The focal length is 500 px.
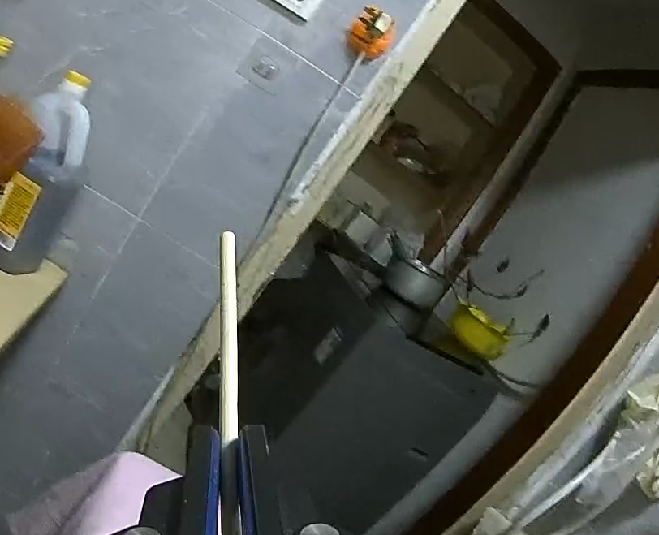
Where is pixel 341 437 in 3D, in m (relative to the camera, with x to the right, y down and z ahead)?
(0.040, 0.431, 1.229)

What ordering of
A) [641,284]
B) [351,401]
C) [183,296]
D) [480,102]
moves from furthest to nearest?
1. [480,102]
2. [351,401]
3. [641,284]
4. [183,296]

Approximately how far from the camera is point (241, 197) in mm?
651

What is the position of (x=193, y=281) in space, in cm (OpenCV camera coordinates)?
(-18.7, 1.8, 67.1)

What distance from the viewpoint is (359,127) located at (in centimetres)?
66.4

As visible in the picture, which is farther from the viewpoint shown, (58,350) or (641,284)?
(641,284)

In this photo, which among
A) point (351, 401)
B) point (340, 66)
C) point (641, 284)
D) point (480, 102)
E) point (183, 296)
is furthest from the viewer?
point (480, 102)

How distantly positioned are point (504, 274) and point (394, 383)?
0.709m

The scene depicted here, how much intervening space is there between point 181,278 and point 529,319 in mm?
1143

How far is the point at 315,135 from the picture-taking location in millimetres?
647

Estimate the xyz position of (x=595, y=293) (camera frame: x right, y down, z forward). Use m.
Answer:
(0.750, 0.054, 1.256)

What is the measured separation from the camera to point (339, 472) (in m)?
1.275

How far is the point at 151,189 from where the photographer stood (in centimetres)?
62.1

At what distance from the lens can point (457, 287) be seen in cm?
187.7

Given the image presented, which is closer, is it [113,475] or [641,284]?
[113,475]

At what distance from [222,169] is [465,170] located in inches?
63.67

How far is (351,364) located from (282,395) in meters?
0.254

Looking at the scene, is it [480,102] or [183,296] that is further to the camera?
[480,102]

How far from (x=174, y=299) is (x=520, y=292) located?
121.8 cm

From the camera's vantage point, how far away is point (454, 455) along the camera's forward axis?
1354 mm

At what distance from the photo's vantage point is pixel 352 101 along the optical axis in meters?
0.644

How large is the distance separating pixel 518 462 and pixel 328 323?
60.0 cm

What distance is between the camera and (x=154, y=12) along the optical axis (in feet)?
1.814
